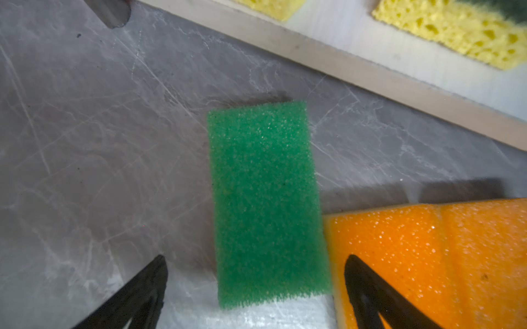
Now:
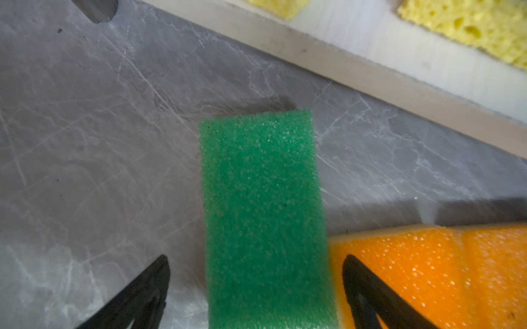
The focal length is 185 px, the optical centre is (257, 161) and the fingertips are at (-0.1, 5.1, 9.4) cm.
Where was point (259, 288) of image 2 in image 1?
[262, 256]
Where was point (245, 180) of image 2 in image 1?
[248, 163]
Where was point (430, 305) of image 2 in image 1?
[414, 270]
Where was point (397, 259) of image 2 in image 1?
[385, 230]
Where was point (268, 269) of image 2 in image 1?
[270, 240]
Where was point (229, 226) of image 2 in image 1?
[235, 203]
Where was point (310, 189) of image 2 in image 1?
[305, 170]
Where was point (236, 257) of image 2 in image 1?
[241, 230]
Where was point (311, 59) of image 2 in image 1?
[303, 54]
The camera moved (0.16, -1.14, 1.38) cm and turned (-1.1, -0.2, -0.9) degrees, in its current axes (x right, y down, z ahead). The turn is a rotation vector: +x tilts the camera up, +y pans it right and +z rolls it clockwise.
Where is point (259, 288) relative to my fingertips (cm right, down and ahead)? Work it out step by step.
Same point in image 1: (262, 256)
Lens distortion: small
Corrected for the turn = (262, 256) rotated by (1.1, 0.2, 0.9) degrees = (261, 252)
Parallax in y = 252 - 288 = -36 px
Pixels from centre = 252 - 161 = 91 px
Depth = (focal length * move down - pixels from centre * move ahead) / parallax = (185 * (-1.14) - 91 * 1.38) / (-36) = (-210.9 - 125.58) / (-36) = -336.48 / (-36) = 9.3 cm
Right of the camera ≈ 0.1 cm
Down from the camera ≈ 6.0 cm
From the fingertips = (right, down, depth) - fingertips = (0.1, 6.0, 9.3) - (-0.1, 5.1, 9.4) = (0.2, 0.9, -0.1) cm
Between the fingers? yes
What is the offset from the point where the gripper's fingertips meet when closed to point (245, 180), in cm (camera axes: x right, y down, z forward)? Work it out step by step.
Same point in image 1: (248, 163)
Lens distortion: small
Corrected for the turn = (248, 163) rotated by (1.1, 0.2, 0.9) degrees = (249, 159)
Parallax in y = 159 - 180 = -21 px
Pixels from centre = 159 - 161 = -2 px
Depth = (focal length * move down - pixels from centre * move ahead) / parallax = (185 * (-1.14) - (-2) * 1.38) / (-21) = (-210.9 - (-2.76)) / (-21) = -208.14 / (-21) = 9.9 cm
Right of the camera = (x - centre x) * depth / focal length = (245 - 257) * 9.9 / 185 = -0.6 cm
Down from the camera = (y - centre y) * depth / focal length = (180 - 161) * 9.9 / 185 = 1.0 cm
From the fingertips = (right, down, depth) - fingertips = (-0.6, 1.0, 9.9) - (-0.1, 5.1, 9.4) = (-0.5, -4.1, 0.5) cm
Between the fingers? no
